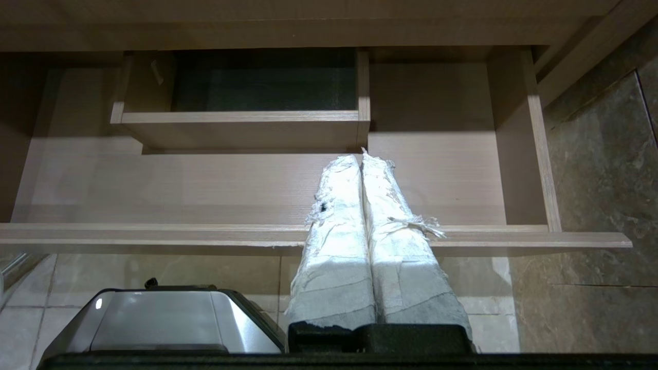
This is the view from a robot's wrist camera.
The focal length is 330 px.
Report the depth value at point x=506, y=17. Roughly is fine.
Approximately 0.42 meters
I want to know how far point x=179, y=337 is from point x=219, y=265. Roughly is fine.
Approximately 0.27 meters
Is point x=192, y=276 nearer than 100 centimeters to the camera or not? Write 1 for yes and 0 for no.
1
